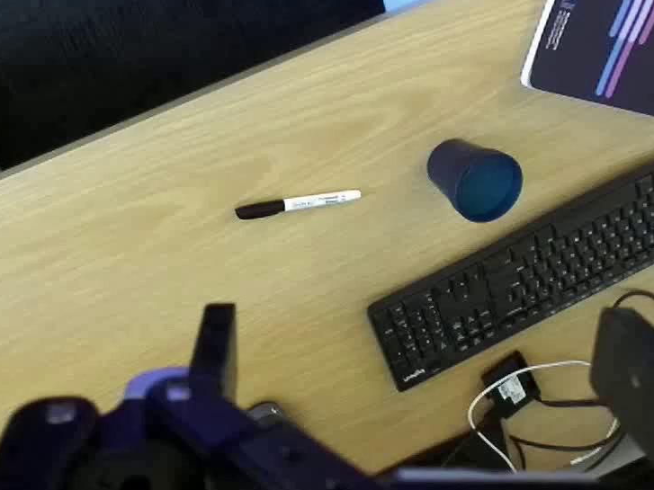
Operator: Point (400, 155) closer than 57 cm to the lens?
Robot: no
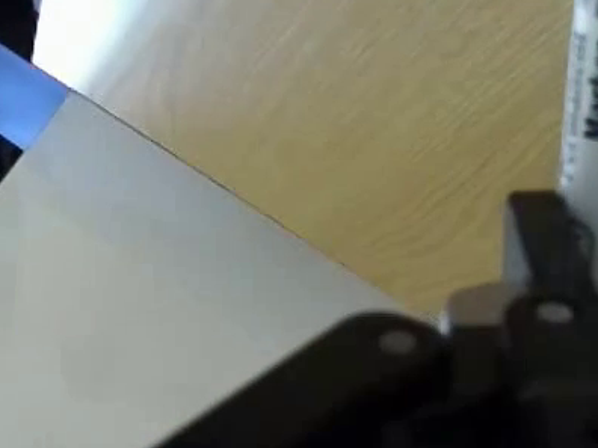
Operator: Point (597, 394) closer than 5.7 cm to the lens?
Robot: no
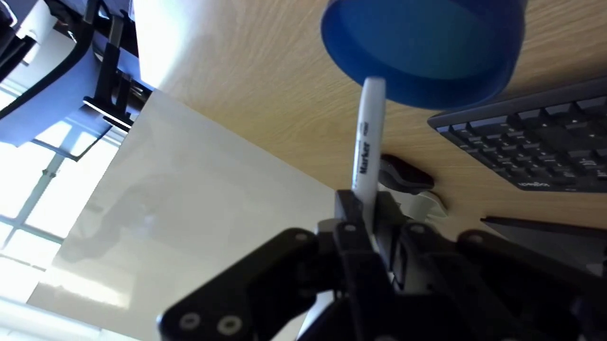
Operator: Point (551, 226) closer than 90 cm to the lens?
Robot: yes
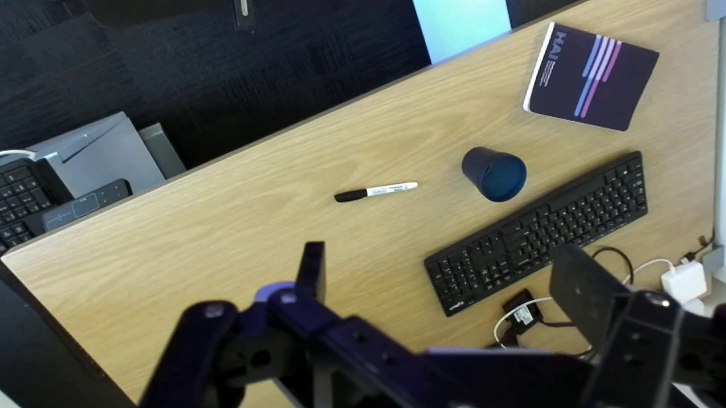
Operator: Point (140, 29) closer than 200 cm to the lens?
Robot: yes
